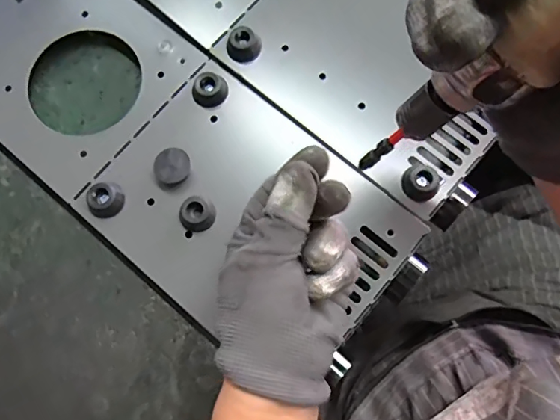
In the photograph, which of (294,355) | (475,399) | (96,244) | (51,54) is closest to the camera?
(294,355)

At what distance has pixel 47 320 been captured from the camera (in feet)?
1.116

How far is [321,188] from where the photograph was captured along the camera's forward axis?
257mm

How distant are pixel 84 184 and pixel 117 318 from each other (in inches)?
3.89

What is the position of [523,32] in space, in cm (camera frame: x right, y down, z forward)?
(7.3, -5.3, 14.7)

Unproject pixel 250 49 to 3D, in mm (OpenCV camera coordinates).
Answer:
(-22, -120, 365)

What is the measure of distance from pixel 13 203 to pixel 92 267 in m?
0.081

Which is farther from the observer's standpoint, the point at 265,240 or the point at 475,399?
the point at 475,399

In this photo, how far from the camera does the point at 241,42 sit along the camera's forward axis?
0.362 m

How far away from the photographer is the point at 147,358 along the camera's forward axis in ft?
1.100

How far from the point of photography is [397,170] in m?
0.345

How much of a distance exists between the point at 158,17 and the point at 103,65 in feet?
0.190

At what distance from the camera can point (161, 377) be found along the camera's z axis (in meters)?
0.333

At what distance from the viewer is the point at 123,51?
38.5cm

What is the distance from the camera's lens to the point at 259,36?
373mm

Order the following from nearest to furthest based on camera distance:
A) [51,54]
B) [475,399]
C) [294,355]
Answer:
1. [294,355]
2. [475,399]
3. [51,54]

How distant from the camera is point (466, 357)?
1.252ft

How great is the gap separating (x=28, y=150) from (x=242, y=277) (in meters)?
0.212

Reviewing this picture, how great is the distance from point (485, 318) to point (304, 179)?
0.262 metres

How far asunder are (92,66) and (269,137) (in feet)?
0.514

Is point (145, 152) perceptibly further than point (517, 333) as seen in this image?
No

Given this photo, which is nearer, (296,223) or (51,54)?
(296,223)

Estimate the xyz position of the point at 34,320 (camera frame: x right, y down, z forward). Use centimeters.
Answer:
(-17.2, 7.7, 34.2)
